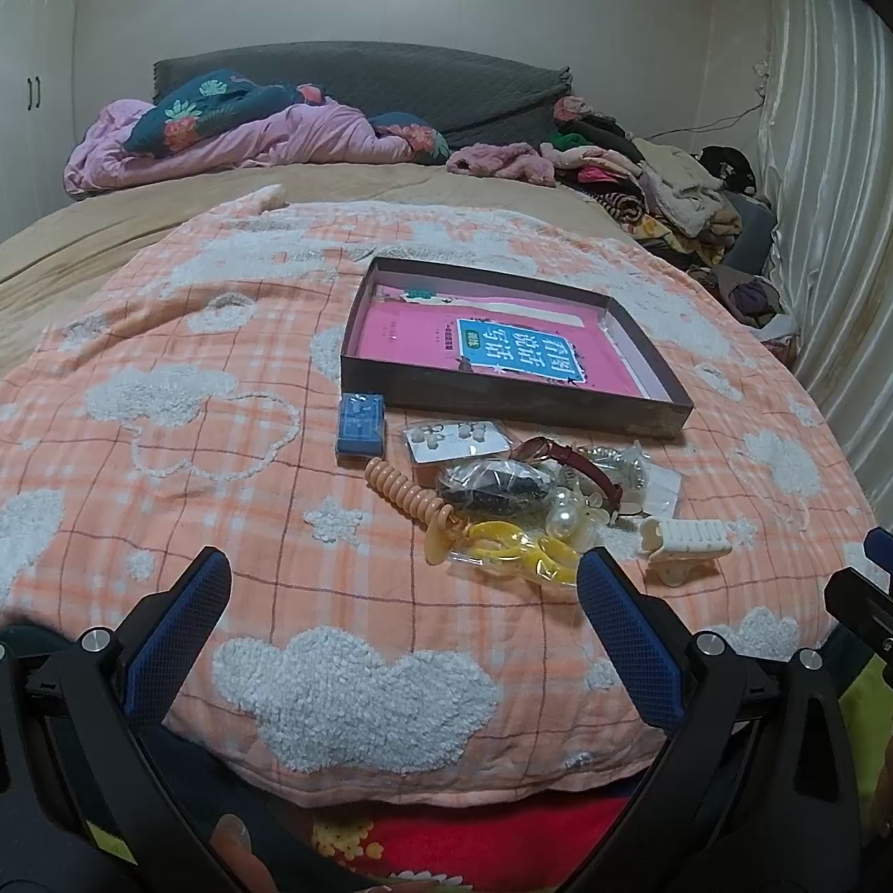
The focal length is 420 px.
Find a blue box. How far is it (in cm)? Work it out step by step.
Position in the image: (360, 420)
Edges: (338, 425), (384, 425)
Size in the image = 384 - 338 = 46 px
True size ≈ 3.0 cm
Distance from the camera = focal length × true size / size in the image = 420 × 3.0 / 46 = 27.4 cm
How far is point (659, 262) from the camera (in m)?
0.733
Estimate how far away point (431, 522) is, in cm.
24.2
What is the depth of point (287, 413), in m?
0.306
